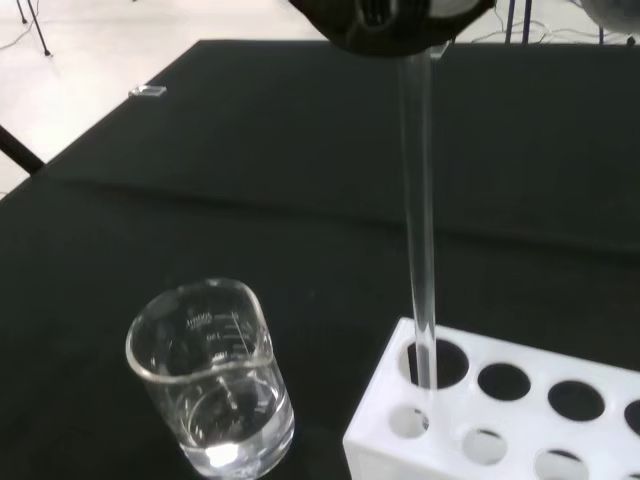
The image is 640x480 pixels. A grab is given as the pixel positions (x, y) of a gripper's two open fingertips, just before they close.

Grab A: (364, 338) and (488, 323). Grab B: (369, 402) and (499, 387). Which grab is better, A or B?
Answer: A

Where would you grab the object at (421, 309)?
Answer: [[391, 335], [460, 333]]

